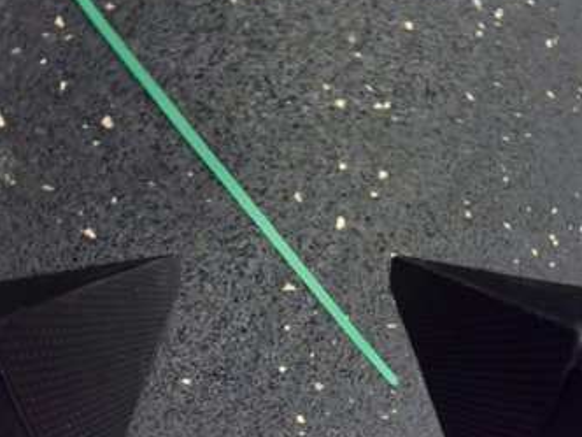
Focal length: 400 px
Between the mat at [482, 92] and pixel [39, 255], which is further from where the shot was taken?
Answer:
The mat at [482, 92].
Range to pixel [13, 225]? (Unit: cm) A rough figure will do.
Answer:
Approximately 17 cm.
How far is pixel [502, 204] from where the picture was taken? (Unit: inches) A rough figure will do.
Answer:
Approximately 9 in.
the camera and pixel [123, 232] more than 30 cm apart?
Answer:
No.
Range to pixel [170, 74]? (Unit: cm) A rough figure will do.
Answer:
Approximately 17 cm.
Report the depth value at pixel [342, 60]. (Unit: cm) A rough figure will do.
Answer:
Approximately 18 cm.
